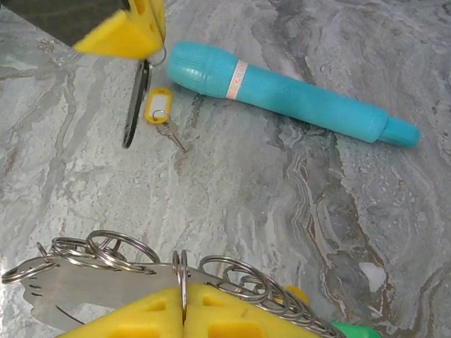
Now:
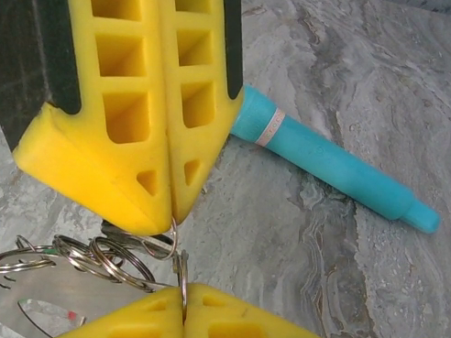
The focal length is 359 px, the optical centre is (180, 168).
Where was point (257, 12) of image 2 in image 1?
out of view
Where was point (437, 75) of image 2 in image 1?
[404, 4]
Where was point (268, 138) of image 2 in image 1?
[236, 90]
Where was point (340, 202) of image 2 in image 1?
[320, 137]
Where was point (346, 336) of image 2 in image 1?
[343, 254]
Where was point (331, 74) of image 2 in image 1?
[295, 24]
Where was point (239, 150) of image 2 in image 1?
[214, 108]
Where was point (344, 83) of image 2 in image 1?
[309, 30]
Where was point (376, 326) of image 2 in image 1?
[371, 240]
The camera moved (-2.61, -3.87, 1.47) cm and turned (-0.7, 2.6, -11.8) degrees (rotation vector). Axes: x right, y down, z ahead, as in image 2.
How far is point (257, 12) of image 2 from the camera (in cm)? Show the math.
Match in image 1: out of view, so can't triangulate
Depth by eye: about 46.7 cm
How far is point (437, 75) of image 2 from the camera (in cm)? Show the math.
Match in image 1: (404, 4)
Lens distortion: small
Corrected for the turn = (404, 4) rotated by (0.7, -2.6, 11.8) degrees = (411, 50)
Shift in x = 411 - 437 = -26 px
Pixels from centre = 411 - 180 = 231 px
Depth = (focal length * move right - pixels from centre * move ahead) / shift = (359 * (-2.61) - 231 * 1.47) / (-26) = (-936.99 - 339.57) / (-26) = -1276.56 / (-26) = 49.1 cm
